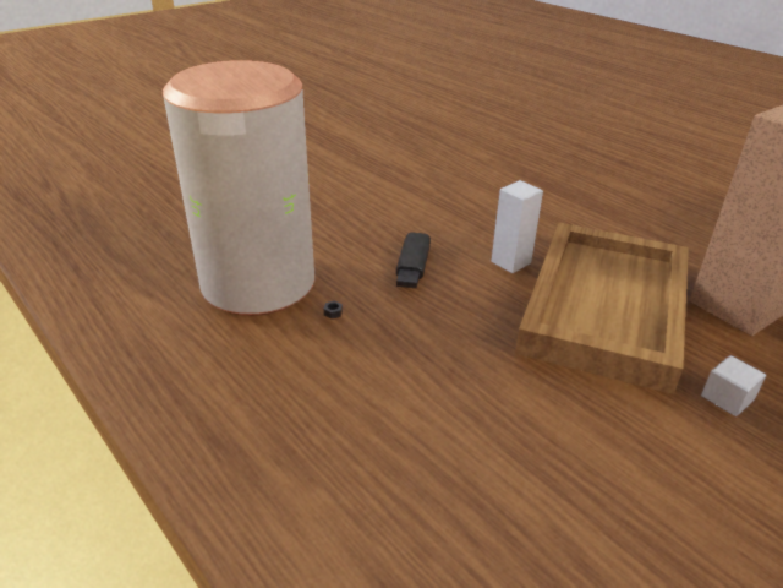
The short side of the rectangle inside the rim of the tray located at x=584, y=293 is 6 centimetres.
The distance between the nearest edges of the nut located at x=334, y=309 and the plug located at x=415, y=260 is 4 centimetres.
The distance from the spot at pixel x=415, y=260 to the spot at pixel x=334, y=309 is 6 centimetres.
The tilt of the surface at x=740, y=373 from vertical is 90°.
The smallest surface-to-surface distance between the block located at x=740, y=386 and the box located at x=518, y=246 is 13 centimetres.
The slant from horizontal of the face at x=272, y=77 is 0°.
